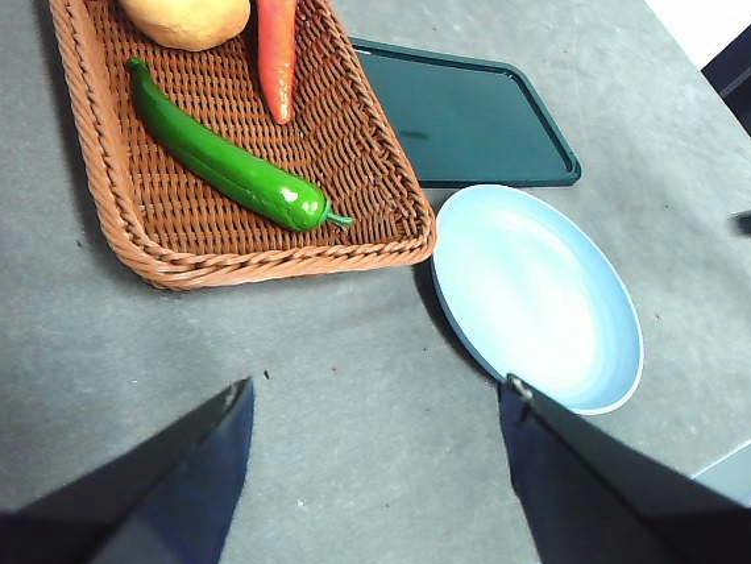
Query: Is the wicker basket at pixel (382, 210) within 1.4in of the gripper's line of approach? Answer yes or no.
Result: Yes
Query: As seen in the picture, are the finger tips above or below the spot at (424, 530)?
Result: Above
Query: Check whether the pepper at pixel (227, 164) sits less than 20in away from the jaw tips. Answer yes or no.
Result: Yes
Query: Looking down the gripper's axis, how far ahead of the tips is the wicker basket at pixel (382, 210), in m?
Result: 0.265
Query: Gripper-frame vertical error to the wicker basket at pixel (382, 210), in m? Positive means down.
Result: 0.025
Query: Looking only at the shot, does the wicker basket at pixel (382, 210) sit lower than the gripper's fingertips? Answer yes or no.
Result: No
